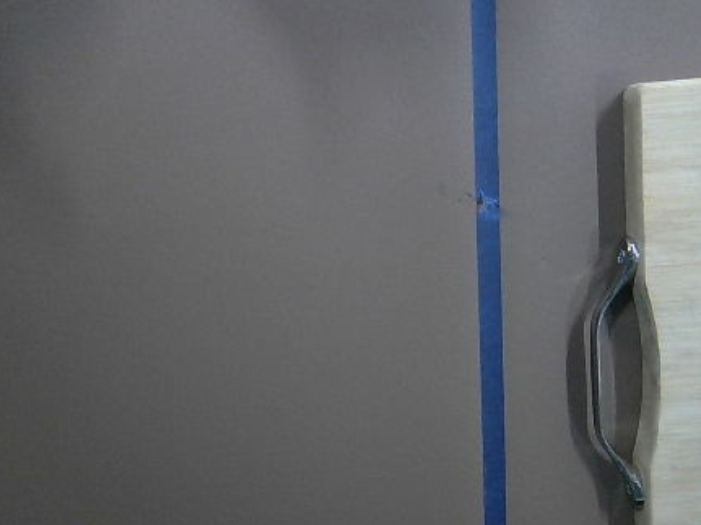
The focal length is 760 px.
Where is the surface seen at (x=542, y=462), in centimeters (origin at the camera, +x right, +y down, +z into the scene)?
(8.3, 8.6, 32.7)

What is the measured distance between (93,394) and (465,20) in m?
0.217

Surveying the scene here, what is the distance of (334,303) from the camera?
316 mm

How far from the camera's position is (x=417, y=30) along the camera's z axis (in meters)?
0.300

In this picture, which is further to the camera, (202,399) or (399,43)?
(202,399)

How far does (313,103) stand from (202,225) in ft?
0.220

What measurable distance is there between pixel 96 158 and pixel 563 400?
219 millimetres

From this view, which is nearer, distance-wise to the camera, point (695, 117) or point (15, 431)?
point (695, 117)

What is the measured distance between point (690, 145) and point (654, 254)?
0.146 ft

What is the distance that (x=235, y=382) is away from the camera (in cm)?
32.0

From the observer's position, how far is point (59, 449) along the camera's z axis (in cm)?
32.4

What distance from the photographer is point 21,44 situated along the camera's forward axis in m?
0.300

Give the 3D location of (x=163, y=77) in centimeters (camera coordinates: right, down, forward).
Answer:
(-7.5, -7.4, 30.2)

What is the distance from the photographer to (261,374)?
32.0 cm

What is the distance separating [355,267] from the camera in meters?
0.314

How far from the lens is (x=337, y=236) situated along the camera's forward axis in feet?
1.023

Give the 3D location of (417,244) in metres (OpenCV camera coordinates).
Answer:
(0.028, -0.007, 0.312)

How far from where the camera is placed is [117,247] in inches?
12.27

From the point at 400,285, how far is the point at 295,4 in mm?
121

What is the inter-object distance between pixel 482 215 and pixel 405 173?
0.119 ft

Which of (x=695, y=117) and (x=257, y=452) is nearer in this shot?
(x=695, y=117)
